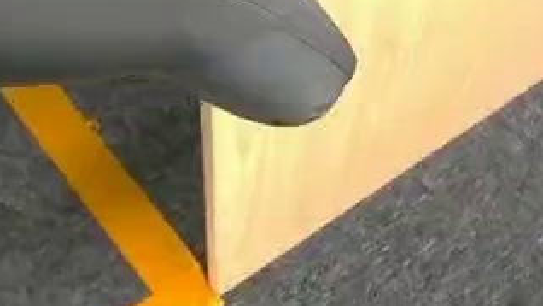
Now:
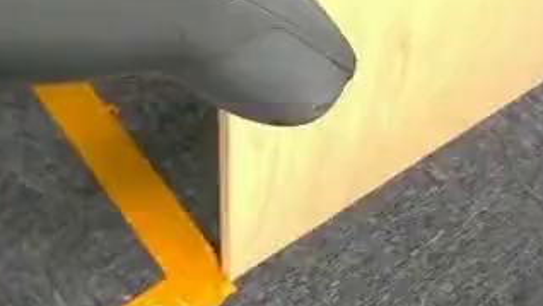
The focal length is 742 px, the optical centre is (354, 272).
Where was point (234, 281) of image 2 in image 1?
[222, 296]
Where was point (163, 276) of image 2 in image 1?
[148, 292]
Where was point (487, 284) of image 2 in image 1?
[481, 293]
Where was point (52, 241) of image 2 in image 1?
[33, 260]
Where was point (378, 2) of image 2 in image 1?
[363, 0]
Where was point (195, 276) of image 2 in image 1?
[182, 291]
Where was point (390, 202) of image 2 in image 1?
[379, 212]
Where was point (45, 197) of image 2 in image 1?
[25, 215]
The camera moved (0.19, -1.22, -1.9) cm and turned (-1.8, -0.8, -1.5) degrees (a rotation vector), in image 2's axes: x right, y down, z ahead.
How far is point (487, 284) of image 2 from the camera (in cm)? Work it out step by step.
Same point in image 1: (481, 293)
Lens distortion: small
Without the rotation = (481, 293) rotated by (1.8, 0.8, 1.5) degrees = (491, 273)
Shift in y = 273 − 284 = -11 px
Pixels from centre = 273 − 272 = 1 px
Depth = (focal length × move down − pixels from centre × move ahead) / shift = (742 × (-1.22) − 1 × (-1.9)) / (-11) = (-905.24 − (-1.9)) / (-11) = -903.34 / (-11) = 82.1 cm
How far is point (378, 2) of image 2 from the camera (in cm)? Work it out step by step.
Same point in image 1: (363, 0)
Lens distortion: small
Without the rotation = (363, 0) rotated by (1.8, 0.8, 1.5) degrees = (381, -26)
Shift in y = -26 − 2 = -28 px
Pixels from centre = -26 − 272 = -298 px
Depth = (focal length × move down − pixels from centre × move ahead) / shift = (742 × (-1.22) − (-298) × (-1.9)) / (-28) = (-905.24 − 566.2) / (-28) = -1471.44 / (-28) = 52.6 cm
